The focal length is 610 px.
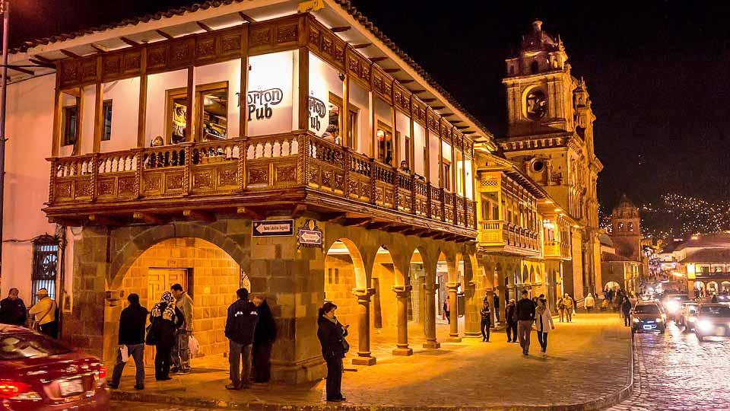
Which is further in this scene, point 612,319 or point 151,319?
point 612,319

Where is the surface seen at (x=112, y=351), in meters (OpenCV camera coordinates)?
(-6.03, 3.49, 14.54)

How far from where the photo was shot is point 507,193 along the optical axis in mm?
30031

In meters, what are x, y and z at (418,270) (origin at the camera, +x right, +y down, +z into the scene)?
(2.73, 3.32, 30.98)

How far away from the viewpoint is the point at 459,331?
88.8 feet

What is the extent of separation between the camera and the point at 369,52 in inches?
592

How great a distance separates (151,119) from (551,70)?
177ft

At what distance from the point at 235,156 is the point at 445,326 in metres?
19.5

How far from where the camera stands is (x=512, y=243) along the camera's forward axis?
27.0m

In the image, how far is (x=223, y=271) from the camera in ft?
58.1

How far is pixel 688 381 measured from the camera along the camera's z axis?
13859 mm

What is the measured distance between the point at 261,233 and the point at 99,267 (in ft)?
15.3

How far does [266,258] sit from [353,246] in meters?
2.81

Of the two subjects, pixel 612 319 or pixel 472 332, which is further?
pixel 612 319

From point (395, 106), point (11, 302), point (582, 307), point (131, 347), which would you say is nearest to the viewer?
point (131, 347)

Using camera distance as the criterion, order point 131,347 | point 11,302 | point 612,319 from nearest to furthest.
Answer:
point 131,347 → point 11,302 → point 612,319

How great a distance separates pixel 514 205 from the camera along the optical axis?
3189 cm

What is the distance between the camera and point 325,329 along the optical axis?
10.5 metres

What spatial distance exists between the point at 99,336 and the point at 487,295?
1663 centimetres

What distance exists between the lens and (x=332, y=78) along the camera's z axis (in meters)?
14.3

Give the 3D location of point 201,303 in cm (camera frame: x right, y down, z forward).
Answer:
(-449, 268, 1666)

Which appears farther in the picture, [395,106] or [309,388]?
[395,106]

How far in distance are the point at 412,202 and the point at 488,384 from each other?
577 centimetres
